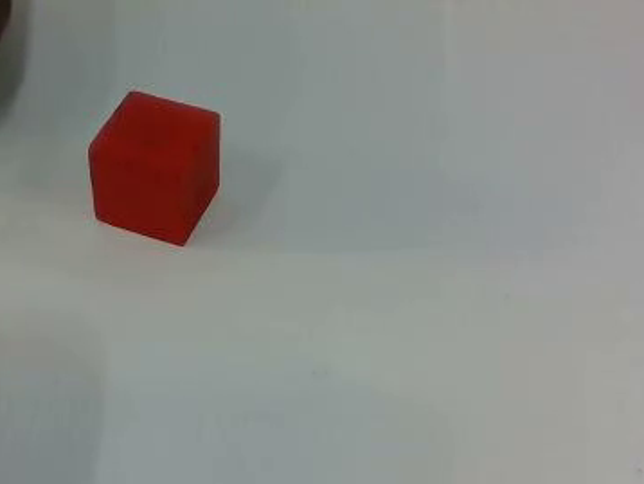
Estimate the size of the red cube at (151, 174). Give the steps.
Actual size: about 6.4 cm
Edges: (137, 230), (171, 101)
Apparent size = sqrt((171 - 137)^2 + (230 - 101)^2) = 133 px
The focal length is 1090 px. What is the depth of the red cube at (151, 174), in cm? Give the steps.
Distance from the camera = focal length * actual size / apparent size = 1090 * 6.4 / 133 = 52.5 cm
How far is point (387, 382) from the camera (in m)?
0.48
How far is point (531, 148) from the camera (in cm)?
57.7
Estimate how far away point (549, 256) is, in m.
0.53
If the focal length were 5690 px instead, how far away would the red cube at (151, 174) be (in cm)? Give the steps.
Distance from the camera = focal length * actual size / apparent size = 5690 * 6.4 / 133 = 273.8 cm
